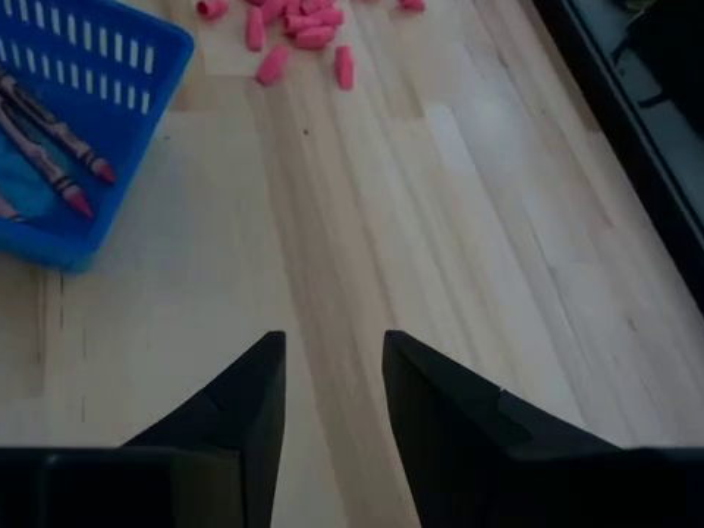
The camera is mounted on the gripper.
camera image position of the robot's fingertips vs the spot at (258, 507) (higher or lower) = higher
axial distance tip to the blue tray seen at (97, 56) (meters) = 0.143
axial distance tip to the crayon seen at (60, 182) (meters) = 0.117
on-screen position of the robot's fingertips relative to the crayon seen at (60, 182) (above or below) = below
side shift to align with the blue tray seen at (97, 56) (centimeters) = left 10.1
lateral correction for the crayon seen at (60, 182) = left
